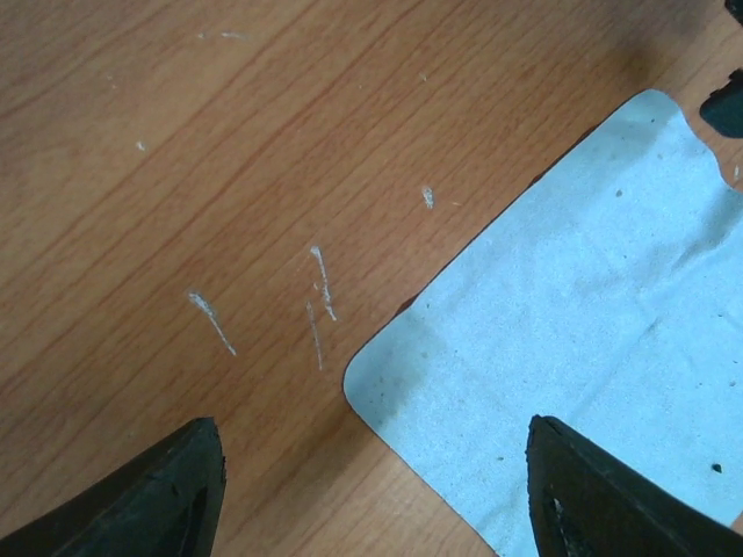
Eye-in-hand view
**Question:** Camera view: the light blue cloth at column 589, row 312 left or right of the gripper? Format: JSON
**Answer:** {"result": "right"}

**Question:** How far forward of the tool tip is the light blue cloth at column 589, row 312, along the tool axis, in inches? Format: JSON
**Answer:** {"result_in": 2.0}

